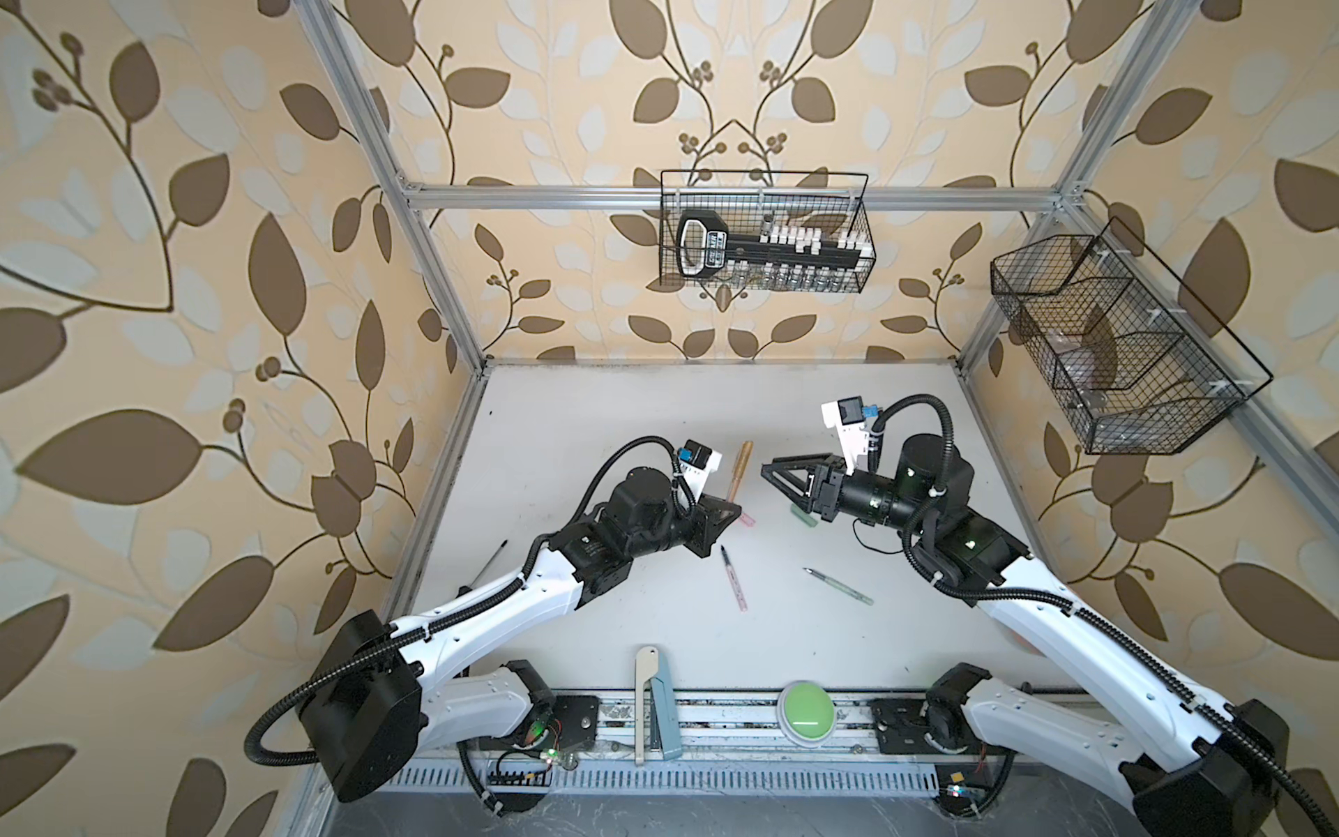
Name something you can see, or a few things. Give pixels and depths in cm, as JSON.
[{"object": "pink pen", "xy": [737, 589], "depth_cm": 88.2}, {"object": "side black wire basket", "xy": [1069, 305], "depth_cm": 88.0}, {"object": "green round button", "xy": [805, 711], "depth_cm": 77.4}]
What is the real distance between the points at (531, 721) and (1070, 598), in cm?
62.2
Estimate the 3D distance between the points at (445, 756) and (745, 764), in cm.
42.4
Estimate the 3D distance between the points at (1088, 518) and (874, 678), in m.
0.470
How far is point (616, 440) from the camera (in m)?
0.729
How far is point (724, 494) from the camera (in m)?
0.750
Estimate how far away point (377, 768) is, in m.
0.416
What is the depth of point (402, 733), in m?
0.414
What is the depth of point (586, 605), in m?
0.588
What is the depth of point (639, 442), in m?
0.729
